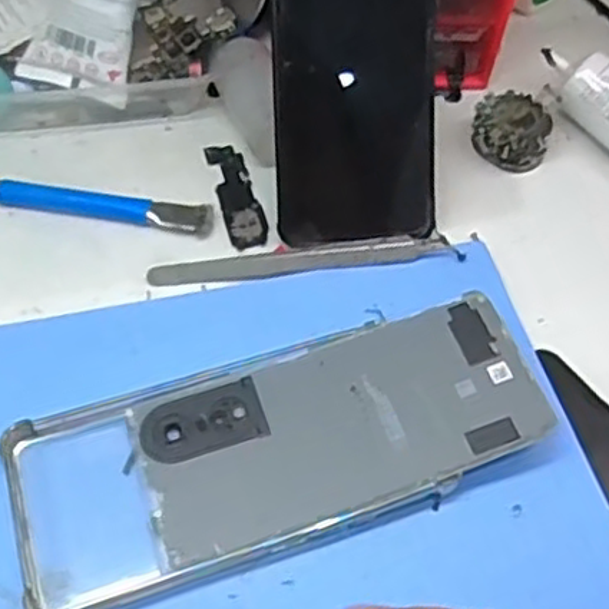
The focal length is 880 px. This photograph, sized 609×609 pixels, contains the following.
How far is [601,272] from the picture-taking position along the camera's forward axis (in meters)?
0.432

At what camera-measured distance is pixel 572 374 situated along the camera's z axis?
0.399 m

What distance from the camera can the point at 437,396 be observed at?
364mm

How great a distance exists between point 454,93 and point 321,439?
0.243 m

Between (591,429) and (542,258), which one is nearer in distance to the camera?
(591,429)

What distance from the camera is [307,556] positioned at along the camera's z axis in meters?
0.337

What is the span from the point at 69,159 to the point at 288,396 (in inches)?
7.31

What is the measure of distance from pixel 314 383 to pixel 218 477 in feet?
0.184

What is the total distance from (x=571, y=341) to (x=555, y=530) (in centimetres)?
9.8

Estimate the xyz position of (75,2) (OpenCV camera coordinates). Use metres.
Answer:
(-0.116, -0.153, 0.440)

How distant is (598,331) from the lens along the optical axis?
1.352 ft

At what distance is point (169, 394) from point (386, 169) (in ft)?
0.494

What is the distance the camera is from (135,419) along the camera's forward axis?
365 millimetres

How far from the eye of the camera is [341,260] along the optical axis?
41.8cm

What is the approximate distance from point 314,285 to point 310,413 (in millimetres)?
72

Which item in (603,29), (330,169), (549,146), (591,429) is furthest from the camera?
(603,29)

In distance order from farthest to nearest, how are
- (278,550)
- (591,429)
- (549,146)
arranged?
(549,146) → (591,429) → (278,550)

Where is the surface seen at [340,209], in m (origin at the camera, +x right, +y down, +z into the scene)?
(0.018, -0.046, 0.426)

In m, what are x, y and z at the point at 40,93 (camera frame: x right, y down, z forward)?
(-0.141, -0.112, 0.466)

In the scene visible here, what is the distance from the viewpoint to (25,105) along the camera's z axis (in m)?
0.466

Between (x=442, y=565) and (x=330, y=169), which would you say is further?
(x=330, y=169)

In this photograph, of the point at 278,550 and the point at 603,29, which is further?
the point at 603,29

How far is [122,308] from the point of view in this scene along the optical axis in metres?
0.409
